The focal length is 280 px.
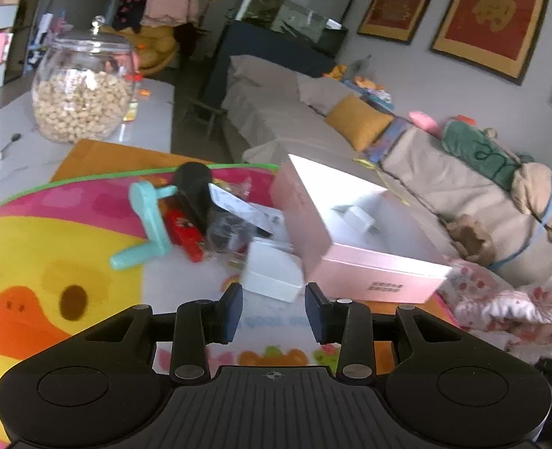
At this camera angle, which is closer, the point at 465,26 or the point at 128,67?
the point at 128,67

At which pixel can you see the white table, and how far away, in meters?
[150,121], 0.801 meters

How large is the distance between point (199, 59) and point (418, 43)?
3031mm

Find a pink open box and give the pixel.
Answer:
[367, 274]

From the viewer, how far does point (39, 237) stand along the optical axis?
186 mm

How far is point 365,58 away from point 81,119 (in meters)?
2.110

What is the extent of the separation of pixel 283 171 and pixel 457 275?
507mm

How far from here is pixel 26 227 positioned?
0.186 meters

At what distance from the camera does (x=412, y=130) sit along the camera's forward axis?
123.6 centimetres

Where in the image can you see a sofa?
[291, 98]

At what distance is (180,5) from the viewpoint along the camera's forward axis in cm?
178.8

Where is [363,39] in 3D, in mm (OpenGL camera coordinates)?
(733, 1537, -1954)

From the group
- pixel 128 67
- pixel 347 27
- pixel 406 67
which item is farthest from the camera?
pixel 347 27

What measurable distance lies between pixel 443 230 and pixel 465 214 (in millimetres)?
165

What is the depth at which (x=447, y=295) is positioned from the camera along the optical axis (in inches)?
21.09

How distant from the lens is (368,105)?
1.431 metres

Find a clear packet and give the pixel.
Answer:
[230,232]

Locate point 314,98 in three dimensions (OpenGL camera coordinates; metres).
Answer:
(0.294, 0.946, -2.001)

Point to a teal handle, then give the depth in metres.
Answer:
[147, 224], 0.234 metres

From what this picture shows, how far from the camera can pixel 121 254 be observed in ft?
0.677

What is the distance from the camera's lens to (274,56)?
199.8cm

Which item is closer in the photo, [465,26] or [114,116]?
[114,116]

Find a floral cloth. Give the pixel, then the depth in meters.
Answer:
[508, 308], 0.379 meters
